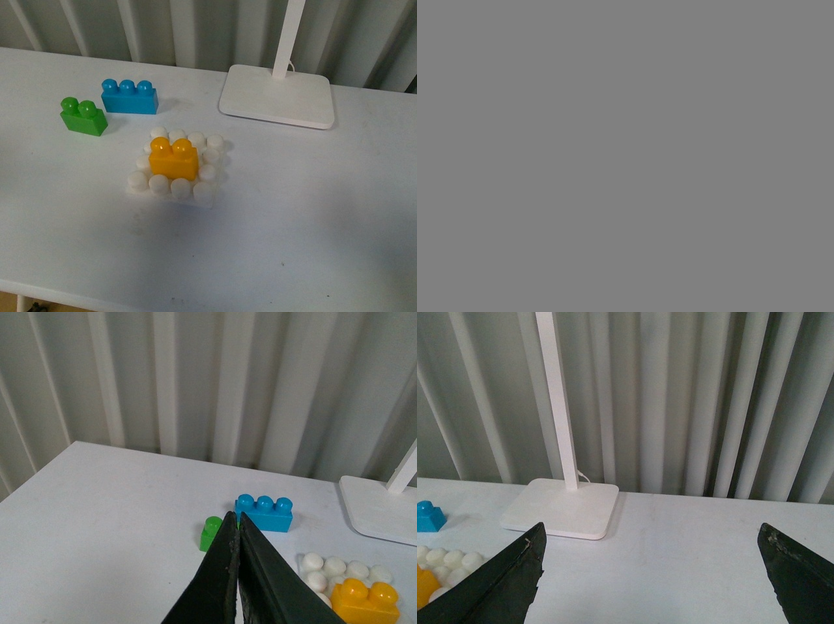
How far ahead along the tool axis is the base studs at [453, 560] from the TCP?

around 0.182 meters

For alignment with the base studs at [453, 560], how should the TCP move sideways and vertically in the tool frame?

0.260 meters left / 0.231 meters down

